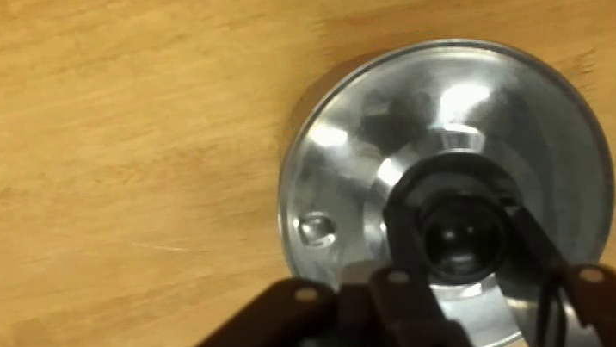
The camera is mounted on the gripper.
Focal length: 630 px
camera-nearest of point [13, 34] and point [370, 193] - point [370, 193]
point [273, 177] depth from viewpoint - 13.0 in
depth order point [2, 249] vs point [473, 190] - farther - point [2, 249]
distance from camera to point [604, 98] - 12.5 in
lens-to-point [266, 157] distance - 12.8 in
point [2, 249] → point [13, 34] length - 4.5 in
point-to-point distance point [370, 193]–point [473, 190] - 1.2 in
